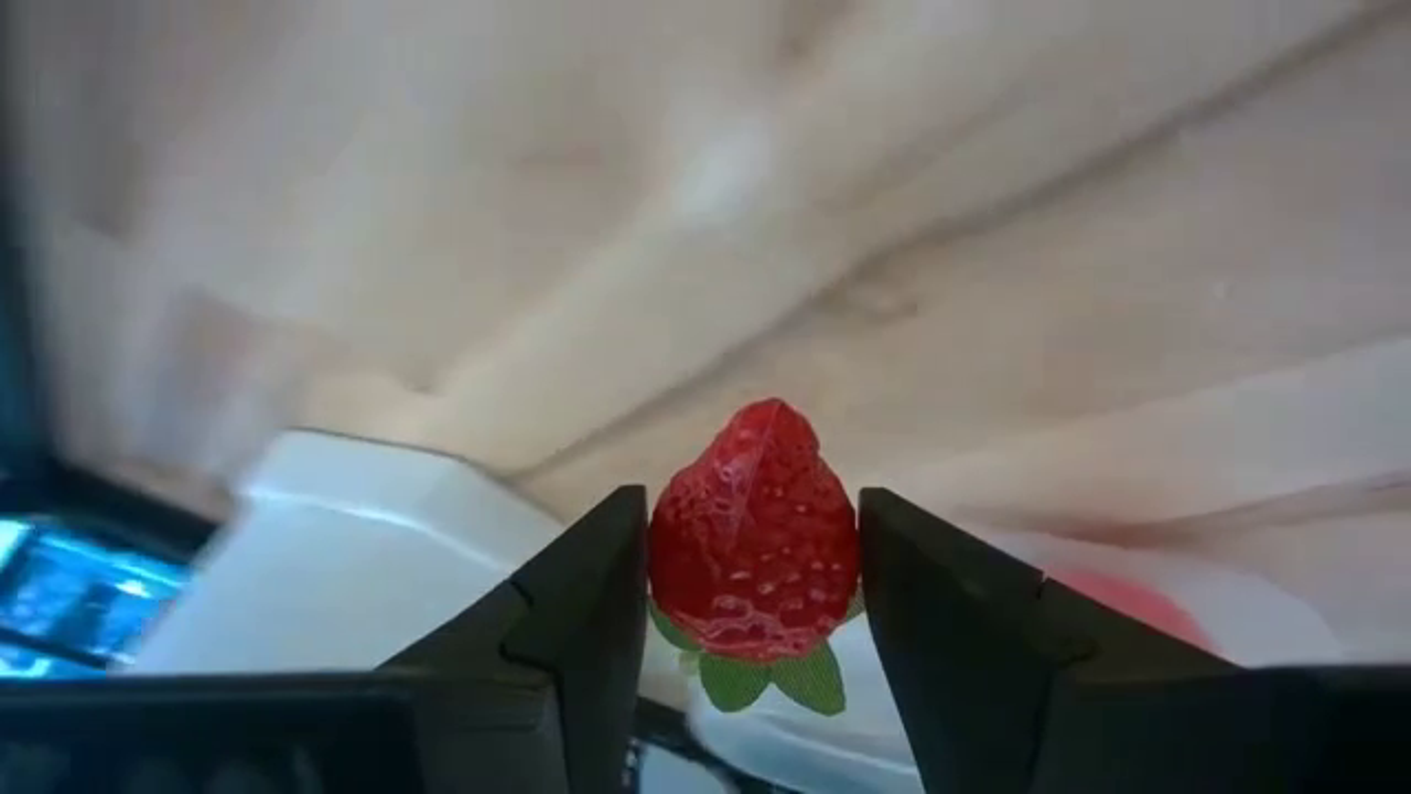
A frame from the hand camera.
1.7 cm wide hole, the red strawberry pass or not no
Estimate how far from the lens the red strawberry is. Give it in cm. ~10.0 cm
